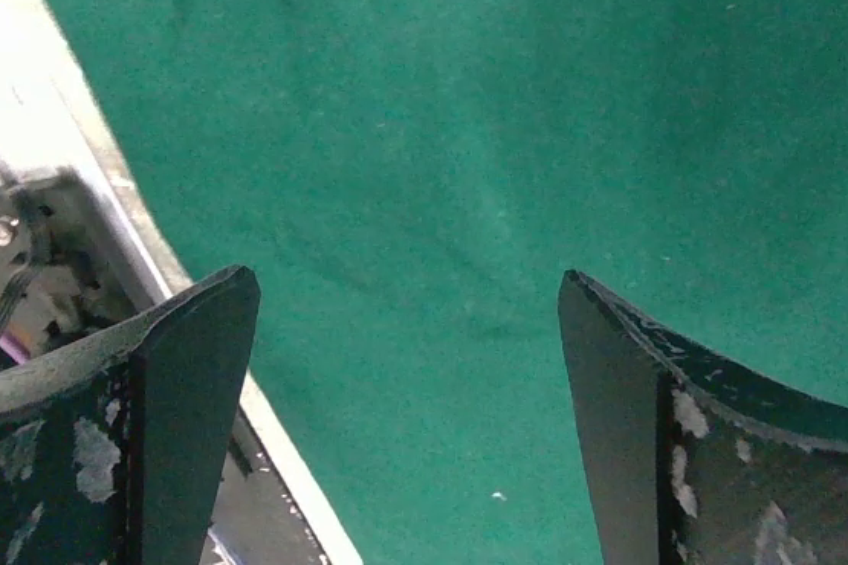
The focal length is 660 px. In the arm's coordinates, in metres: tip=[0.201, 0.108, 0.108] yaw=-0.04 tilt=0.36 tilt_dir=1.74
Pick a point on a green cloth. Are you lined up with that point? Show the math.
Green cloth: at (674, 61)
Spot straight below the gripper: (439, 106)
Error right in the image ≈ 0.078 m
Error up in the image ≈ 0.021 m
Image right, in the arm's axes = (cos(yaw), sin(yaw)) = (cos(-0.04), sin(-0.04)) = (0.999, -0.040)
Image up, in the arm's axes = (-sin(yaw), cos(yaw)) = (0.040, 0.999)
Move = error right × image right + error up × image up = 0.078 × (0.999, -0.040) + 0.021 × (0.040, 0.999) = (0.079, 0.018) m
Goal = tip + move = (0.201, 0.108) + (0.079, 0.018) = (0.280, 0.126) m
Distance to move = √(0.079² + 0.018²) = 0.081 m
Lined up (within 0.02 m)? 0.081 ≥ 0.02, so no
